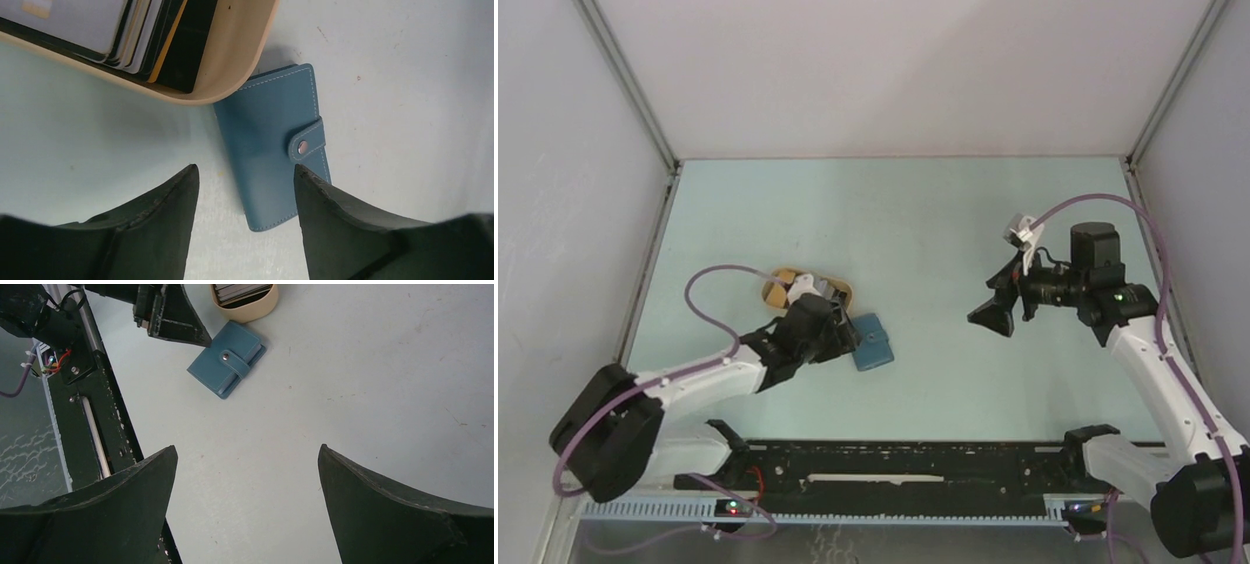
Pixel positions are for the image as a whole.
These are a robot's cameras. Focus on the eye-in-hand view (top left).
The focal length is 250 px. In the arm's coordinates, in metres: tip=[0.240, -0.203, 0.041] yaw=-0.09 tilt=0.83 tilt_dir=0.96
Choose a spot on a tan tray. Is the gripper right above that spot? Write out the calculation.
Tan tray: pixel (233, 76)
Where the gripper would land: (233, 164)
Offset right in the image ≈ -0.009 m
Offset up in the image ≈ 0.054 m
Image right, in the arm's axes = (cos(yaw), sin(yaw)) = (cos(-0.09), sin(-0.09)) = (0.996, -0.090)
Image up, in the arm's axes = (-sin(yaw), cos(yaw)) = (0.090, 0.996)
Move = offset right × image right + offset up × image up = -0.009 × (0.996, -0.090) + 0.054 × (0.090, 0.996) = (-0.004, 0.055) m
Goal = tip + move = (0.240, -0.203) + (-0.004, 0.055) = (0.236, -0.148) m
Length of the move = √((-0.004)² + 0.055²) = 0.055 m
Lined up (within 0.02 m)? 0.055 ≥ 0.02, so no
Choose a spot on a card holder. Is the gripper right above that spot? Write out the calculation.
Card holder: pixel (268, 151)
Where the gripper would land: (233, 164)
Offset right in the image ≈ 0.022 m
Offset up in the image ≈ 0.007 m
Image right, in the arm's axes = (cos(yaw), sin(yaw)) = (cos(-0.09), sin(-0.09)) = (0.996, -0.090)
Image up, in the arm's axes = (-sin(yaw), cos(yaw)) = (0.090, 0.996)
Move = offset right × image right + offset up × image up = 0.022 × (0.996, -0.090) + 0.007 × (0.090, 0.996) = (0.023, 0.005) m
Goal = tip + move = (0.240, -0.203) + (0.023, 0.005) = (0.263, -0.198) m
Length of the move = √(0.023² + 0.005²) = 0.024 m
Lined up (within 0.02 m)? 0.024 ≥ 0.02, so no
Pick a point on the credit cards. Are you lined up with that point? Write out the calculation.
Credit cards: pixel (87, 23)
Where the gripper would land: (233, 164)
Offset right in the image ≈ -0.073 m
Offset up in the image ≈ 0.075 m
Image right, in the arm's axes = (cos(yaw), sin(yaw)) = (cos(-0.09), sin(-0.09)) = (0.996, -0.090)
Image up, in the arm's axes = (-sin(yaw), cos(yaw)) = (0.090, 0.996)
Move = offset right × image right + offset up × image up = -0.073 × (0.996, -0.090) + 0.075 × (0.090, 0.996) = (-0.066, 0.081) m
Goal = tip + move = (0.240, -0.203) + (-0.066, 0.081) = (0.174, -0.122) m
Length of the move = √((-0.066)² + 0.081²) = 0.104 m
Lined up (within 0.02 m)? 0.104 ≥ 0.02, so no
